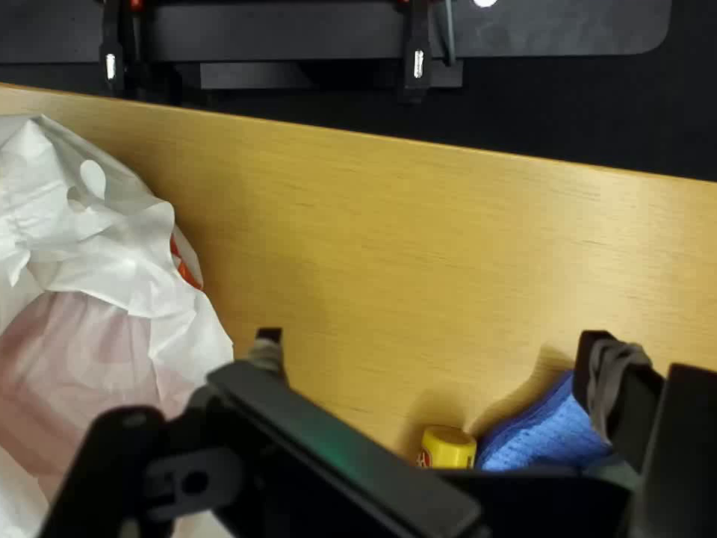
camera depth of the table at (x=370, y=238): 39.6cm
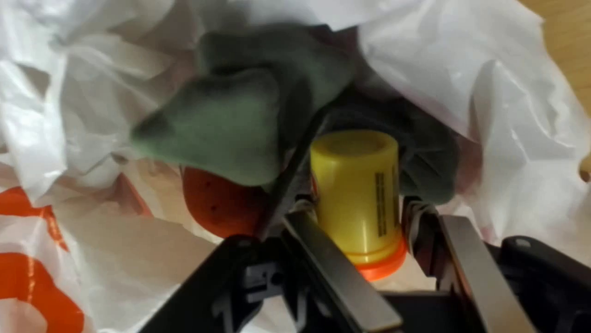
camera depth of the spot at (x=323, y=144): 14.7cm
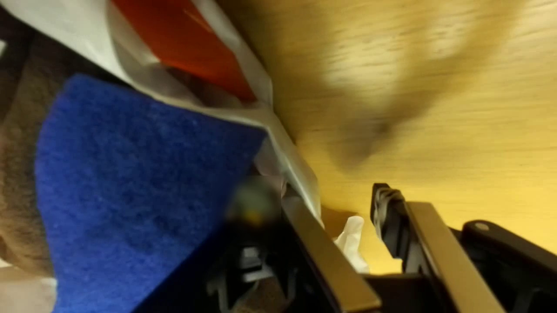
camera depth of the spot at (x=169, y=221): 10.7cm
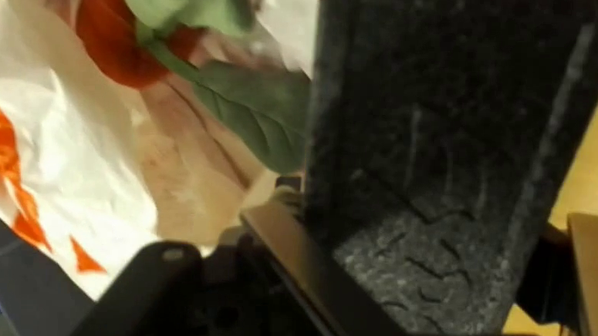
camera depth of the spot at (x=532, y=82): 9.9cm
